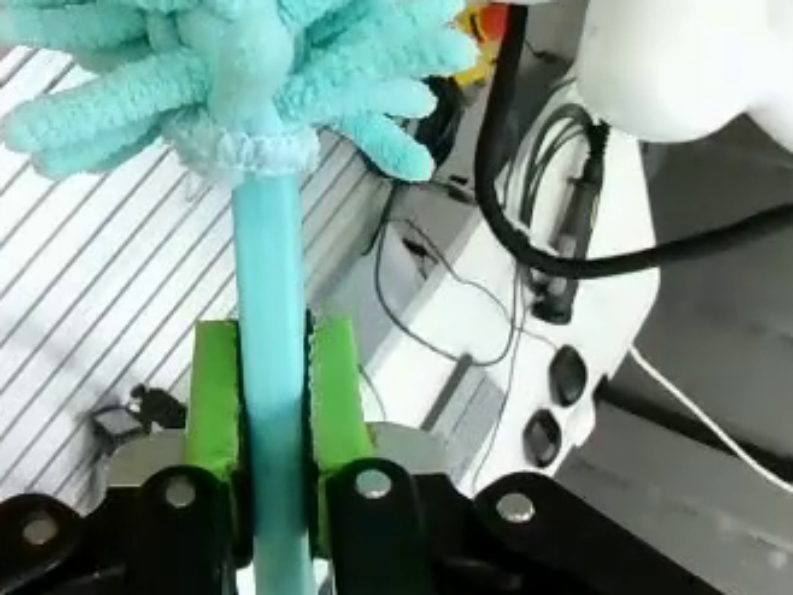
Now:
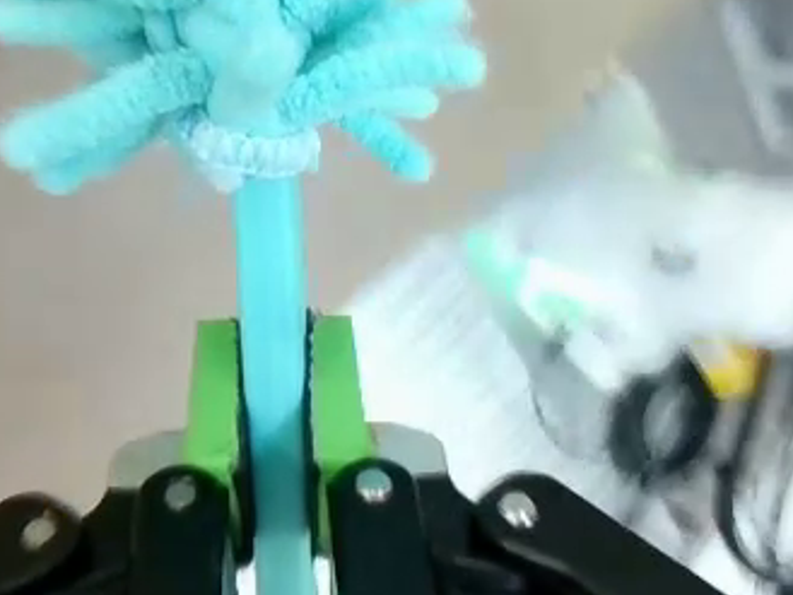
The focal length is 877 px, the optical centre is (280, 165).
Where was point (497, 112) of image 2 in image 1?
out of view
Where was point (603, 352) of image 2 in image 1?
hidden
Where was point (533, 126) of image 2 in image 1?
out of view
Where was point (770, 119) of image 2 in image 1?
out of view
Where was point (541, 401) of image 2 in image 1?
hidden
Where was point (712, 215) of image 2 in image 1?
out of view
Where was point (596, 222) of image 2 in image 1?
out of view
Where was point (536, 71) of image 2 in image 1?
out of view
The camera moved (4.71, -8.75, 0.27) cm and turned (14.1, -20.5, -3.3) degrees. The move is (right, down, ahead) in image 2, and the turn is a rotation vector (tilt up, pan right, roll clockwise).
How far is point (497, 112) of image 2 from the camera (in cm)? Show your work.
Match in image 1: out of view, so can't triangulate
Depth by eye: about 51.2 cm
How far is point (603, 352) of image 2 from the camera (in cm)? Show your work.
Match in image 1: hidden, so can't triangulate
Depth by eye: about 70.6 cm
